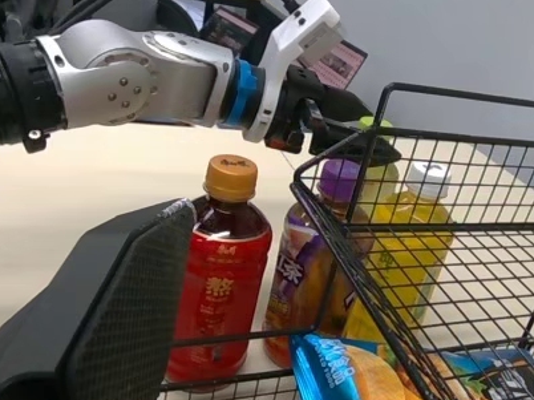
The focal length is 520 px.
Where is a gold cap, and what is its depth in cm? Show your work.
Position in the image: (231, 174)
Opposite edges: (206, 174), (256, 182)
Apparent span = √((256 − 206)² + (182 − 174)²) = 51 px
Real span ≈ 2.9 cm
Distance from the camera = focal length × real span / apparent span = 520 × 2.9 / 51 = 29.6 cm
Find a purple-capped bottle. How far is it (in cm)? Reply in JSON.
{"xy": [306, 258], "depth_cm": 34.6}
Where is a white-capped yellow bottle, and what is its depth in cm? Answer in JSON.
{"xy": [427, 247], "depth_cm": 35.0}
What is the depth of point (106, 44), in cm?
30.6
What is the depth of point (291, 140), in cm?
38.9
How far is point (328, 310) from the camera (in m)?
0.358
